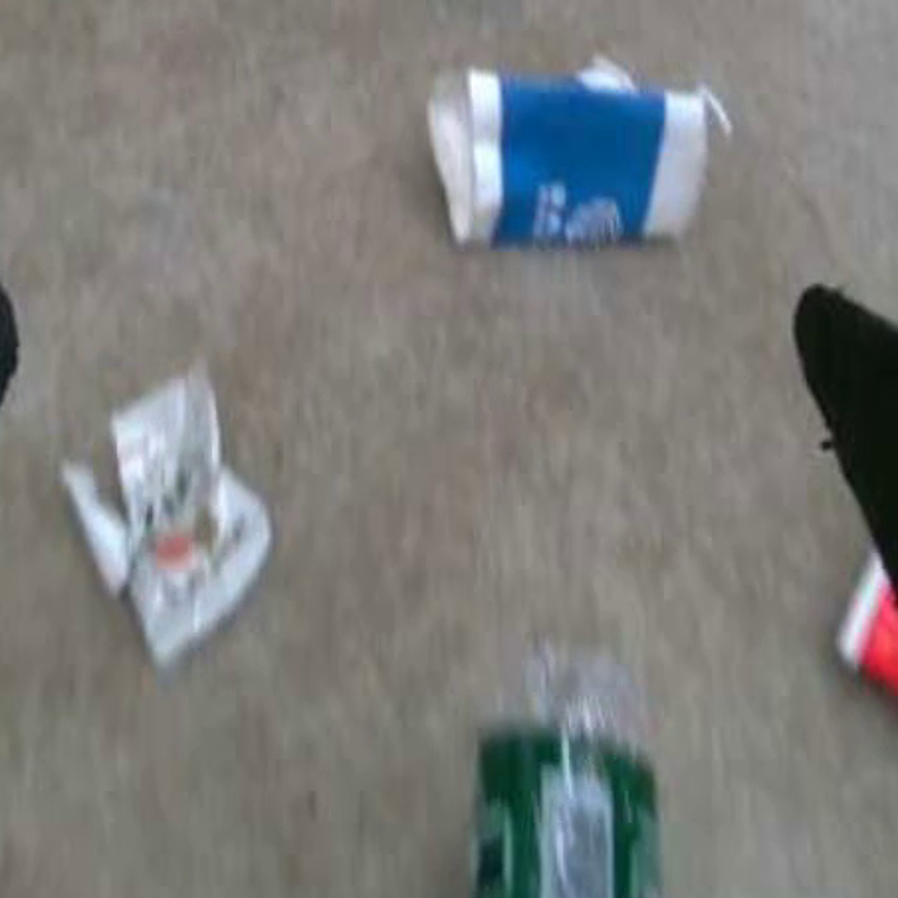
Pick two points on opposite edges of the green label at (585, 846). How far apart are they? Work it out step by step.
Physical size ≈ 5.3 cm
Opposite edges: (478, 842), (656, 849)
Size in the image = √((656 − 478)² + (849 − 842)²) = 178 px
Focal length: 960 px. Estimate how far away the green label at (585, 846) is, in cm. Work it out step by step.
Distance from the camera = focal length × physical size / size in the image = 960 × 5.3 / 178 = 28.6 cm
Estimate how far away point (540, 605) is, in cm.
37.4
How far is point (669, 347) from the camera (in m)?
0.450
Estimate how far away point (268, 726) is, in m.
0.340
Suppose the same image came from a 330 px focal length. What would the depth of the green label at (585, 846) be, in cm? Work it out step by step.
Distance from the camera = focal length × physical size / size in the image = 330 × 5.3 / 178 = 9.8 cm
